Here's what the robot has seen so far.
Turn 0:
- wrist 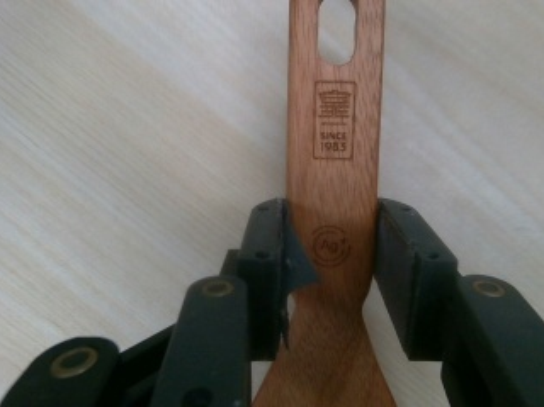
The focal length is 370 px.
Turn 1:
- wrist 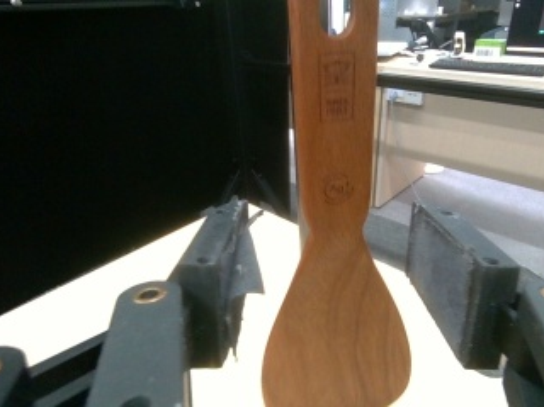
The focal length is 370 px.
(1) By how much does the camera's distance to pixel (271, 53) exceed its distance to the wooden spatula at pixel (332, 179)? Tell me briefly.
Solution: It's 1.359 m farther away.
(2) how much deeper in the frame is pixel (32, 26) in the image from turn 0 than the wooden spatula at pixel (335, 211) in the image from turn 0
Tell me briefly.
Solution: Pixel (32, 26) in the image from turn 0 sits 0.046 m further back.
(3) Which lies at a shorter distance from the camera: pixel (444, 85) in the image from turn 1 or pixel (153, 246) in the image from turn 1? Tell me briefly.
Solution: Going with pixel (153, 246) in the image from turn 1.
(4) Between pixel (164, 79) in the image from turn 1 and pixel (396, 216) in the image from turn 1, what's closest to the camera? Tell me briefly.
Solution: Pixel (164, 79) in the image from turn 1.
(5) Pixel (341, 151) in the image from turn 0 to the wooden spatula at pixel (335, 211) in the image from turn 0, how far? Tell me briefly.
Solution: Just about 0.015 m.
